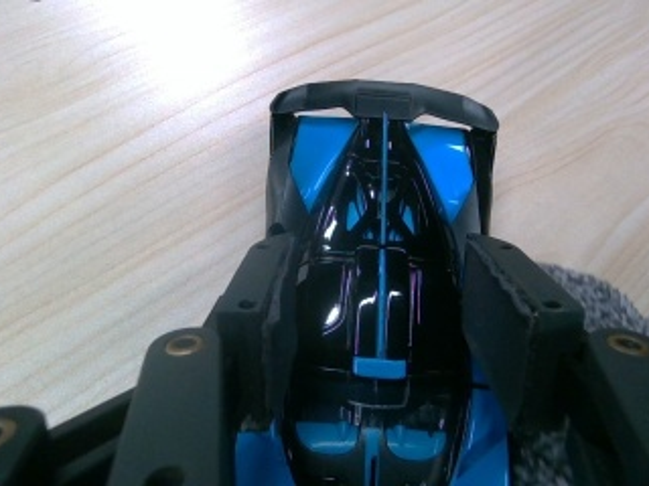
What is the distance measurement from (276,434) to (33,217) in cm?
11.8

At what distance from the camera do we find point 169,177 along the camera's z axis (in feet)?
0.519

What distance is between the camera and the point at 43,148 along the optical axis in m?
0.162

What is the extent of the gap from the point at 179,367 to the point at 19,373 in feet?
0.298

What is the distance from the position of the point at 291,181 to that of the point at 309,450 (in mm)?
60

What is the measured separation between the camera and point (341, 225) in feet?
0.324

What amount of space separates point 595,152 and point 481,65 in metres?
0.061

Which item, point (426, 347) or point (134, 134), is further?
point (134, 134)

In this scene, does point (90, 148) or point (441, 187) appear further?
point (90, 148)

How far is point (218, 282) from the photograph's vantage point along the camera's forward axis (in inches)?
5.49

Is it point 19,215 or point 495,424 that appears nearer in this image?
point 495,424

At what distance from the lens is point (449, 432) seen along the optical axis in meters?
0.083

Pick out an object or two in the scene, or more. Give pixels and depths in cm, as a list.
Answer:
- car [380, 252]: 9.2 cm

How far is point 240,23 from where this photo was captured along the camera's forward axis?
7.84 inches

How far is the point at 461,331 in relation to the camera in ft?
0.302

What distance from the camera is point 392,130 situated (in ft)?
0.388

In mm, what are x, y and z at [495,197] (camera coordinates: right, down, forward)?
(62, -17, 158)

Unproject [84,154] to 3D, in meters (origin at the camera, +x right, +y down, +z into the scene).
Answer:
(-0.087, -0.032, 0.161)
